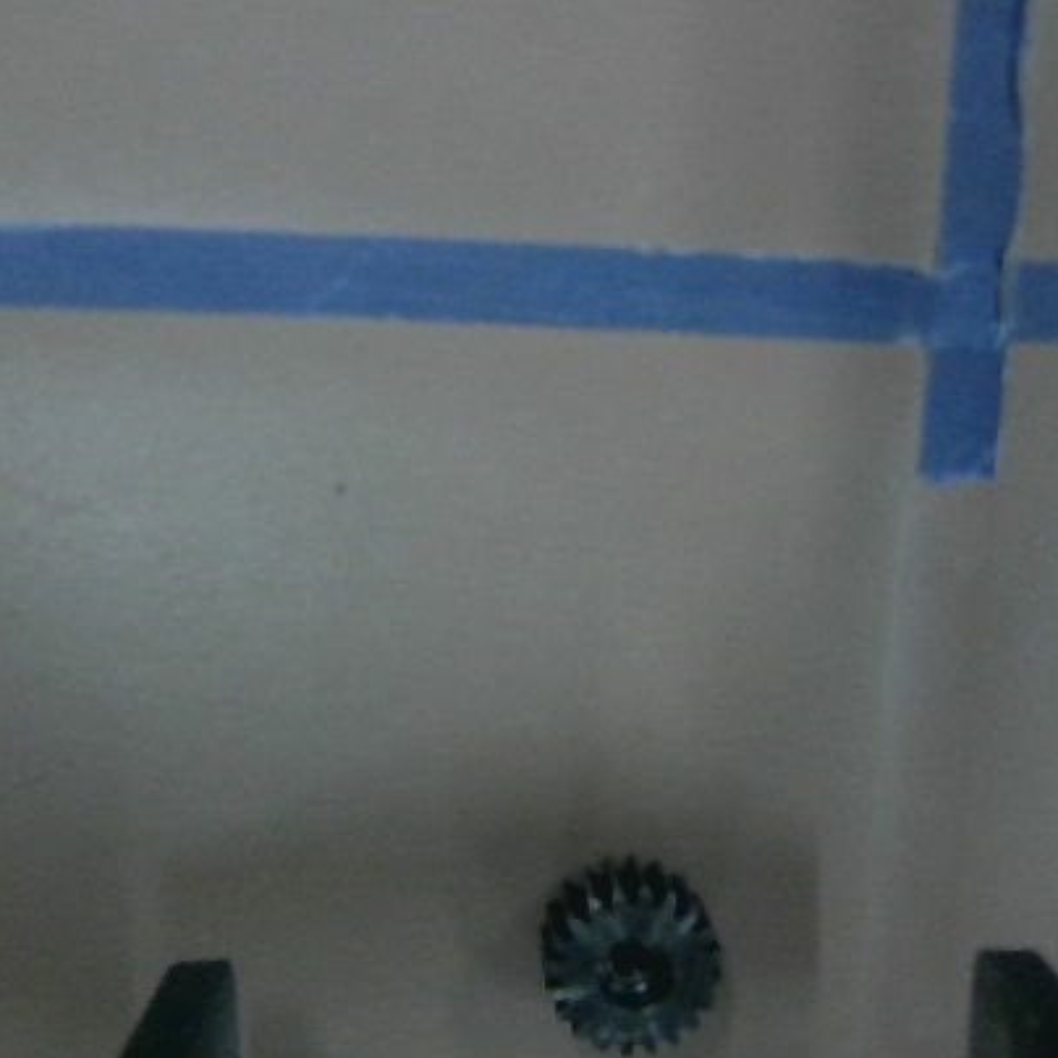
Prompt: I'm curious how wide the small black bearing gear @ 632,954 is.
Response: About 2.3 cm, judging by the image.

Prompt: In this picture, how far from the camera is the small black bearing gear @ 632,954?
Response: The small black bearing gear @ 632,954 sits about 15.5 cm away.

